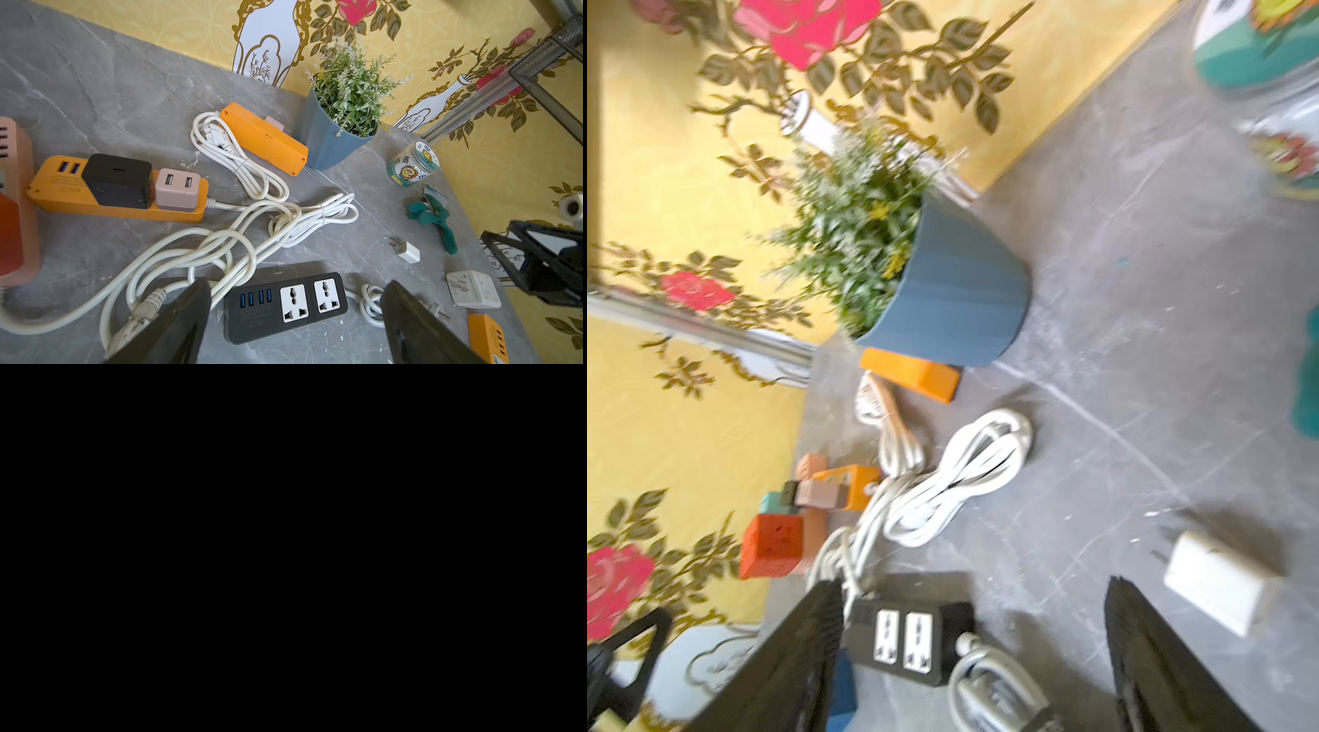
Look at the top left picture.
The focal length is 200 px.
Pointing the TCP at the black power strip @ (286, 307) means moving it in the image down.
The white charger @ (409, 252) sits 37.6 centimetres from the gripper's fingertips.
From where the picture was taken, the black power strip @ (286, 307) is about 24.4 centimetres away.
